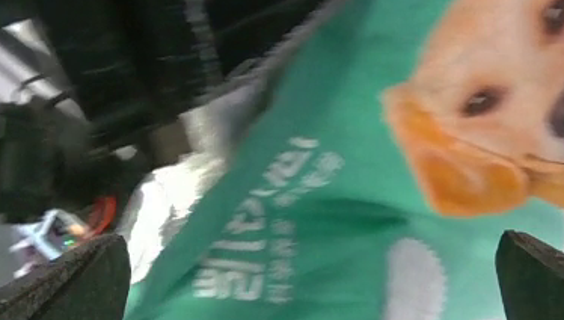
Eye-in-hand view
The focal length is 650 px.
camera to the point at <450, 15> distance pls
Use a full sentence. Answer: The distance between the lens and the point at <450, 15> is 0.180 meters.
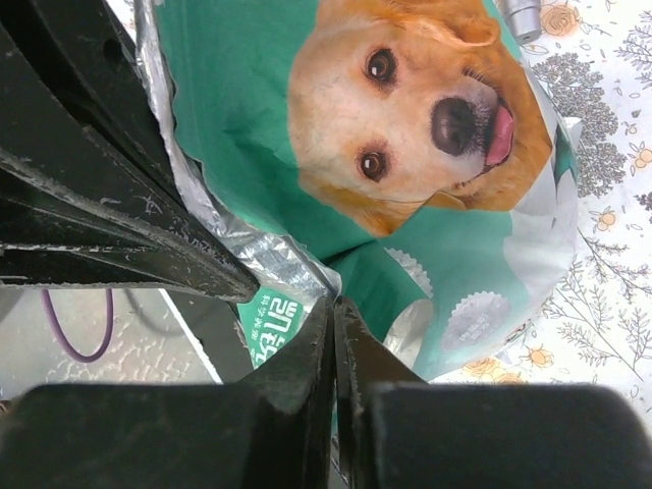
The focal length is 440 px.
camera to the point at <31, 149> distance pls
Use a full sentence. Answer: The distance between the lens and the point at <31, 149> is 0.085 meters.
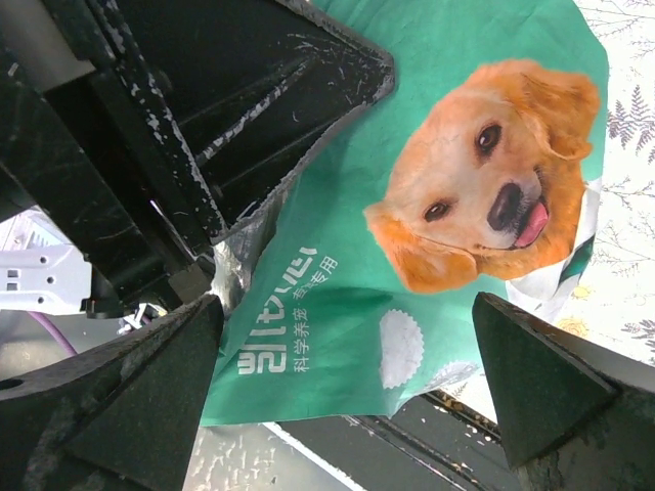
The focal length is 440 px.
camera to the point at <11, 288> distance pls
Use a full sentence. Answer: The distance between the lens and the point at <11, 288> is 0.374 meters.
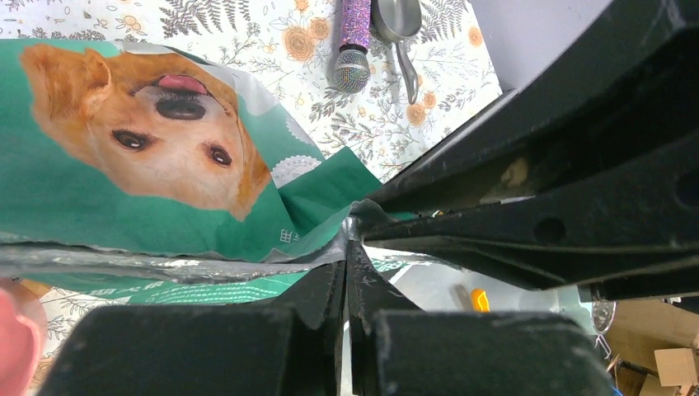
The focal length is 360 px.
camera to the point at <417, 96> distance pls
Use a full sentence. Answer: The distance between the lens and the point at <417, 96> is 0.591 meters.
